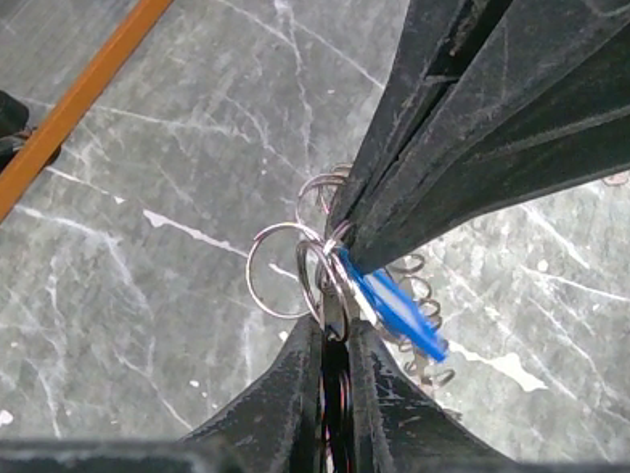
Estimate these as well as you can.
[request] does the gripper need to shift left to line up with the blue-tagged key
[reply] no
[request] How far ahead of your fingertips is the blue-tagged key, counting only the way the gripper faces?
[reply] about 0.007 m
